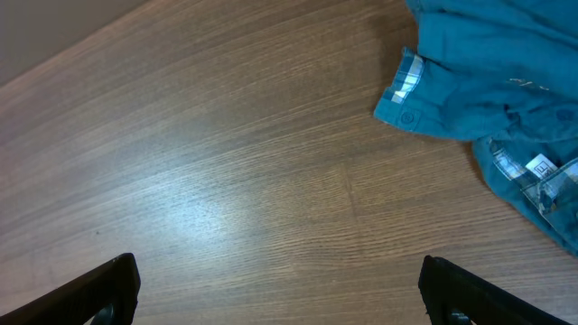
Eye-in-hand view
Q1. Give the along-axis distance from the fingertip plane to the blue garment at pixel (484, 90). (Unit: centimetres) Tell me briefly.
A1. About 17.5 centimeters along the axis.

Q2. If I want the fingers aimed exactly at the blue garment at pixel (484, 90), how do I shift them without going forward? (Unit: centimetres) Answer in a sentence.
A2. The offset is 16.5 centimeters right and 2.5 centimeters up.

